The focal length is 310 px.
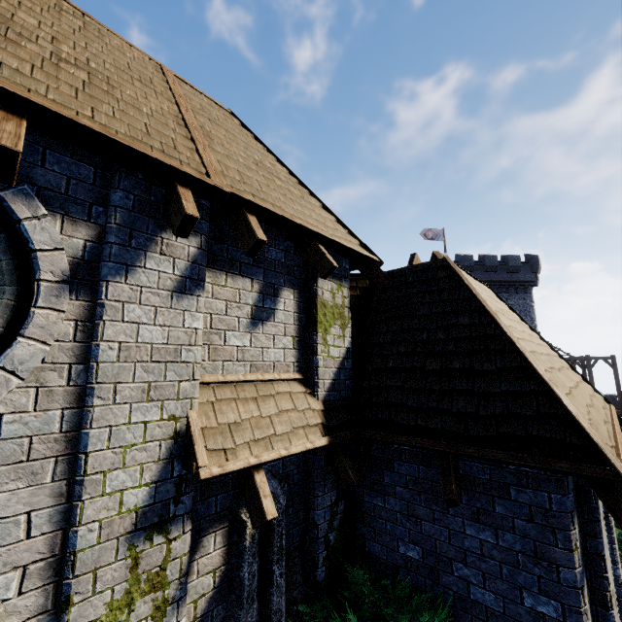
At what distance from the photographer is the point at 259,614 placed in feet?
12.2

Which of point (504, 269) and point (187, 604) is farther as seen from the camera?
point (504, 269)

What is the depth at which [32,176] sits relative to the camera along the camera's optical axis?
2.65 metres

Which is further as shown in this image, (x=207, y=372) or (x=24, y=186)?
(x=207, y=372)

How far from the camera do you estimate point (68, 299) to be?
269cm

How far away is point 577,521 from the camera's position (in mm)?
3736

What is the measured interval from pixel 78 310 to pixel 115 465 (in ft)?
4.61

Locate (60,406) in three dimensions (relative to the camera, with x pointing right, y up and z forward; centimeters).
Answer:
(-209, -80, 260)

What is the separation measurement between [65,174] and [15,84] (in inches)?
26.3

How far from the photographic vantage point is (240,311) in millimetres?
4160

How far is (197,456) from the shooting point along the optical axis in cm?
302

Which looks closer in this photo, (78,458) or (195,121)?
(78,458)

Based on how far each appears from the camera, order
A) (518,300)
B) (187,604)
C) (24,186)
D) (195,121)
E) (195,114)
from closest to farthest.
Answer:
(24,186) < (187,604) < (195,121) < (195,114) < (518,300)

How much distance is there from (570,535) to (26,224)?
6228mm

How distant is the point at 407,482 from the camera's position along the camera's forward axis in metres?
4.75

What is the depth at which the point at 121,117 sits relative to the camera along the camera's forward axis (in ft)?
10.4

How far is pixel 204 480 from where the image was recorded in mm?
2977

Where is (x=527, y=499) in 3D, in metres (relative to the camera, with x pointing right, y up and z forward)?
(2.61, -2.27, 3.76)

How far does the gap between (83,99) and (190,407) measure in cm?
313

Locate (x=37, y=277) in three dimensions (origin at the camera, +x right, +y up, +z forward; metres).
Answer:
(-2.27, 0.28, 2.58)

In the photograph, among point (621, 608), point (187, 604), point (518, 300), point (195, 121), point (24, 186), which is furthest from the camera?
point (518, 300)

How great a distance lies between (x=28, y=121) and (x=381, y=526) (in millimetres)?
6497

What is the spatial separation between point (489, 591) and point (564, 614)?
0.75 meters
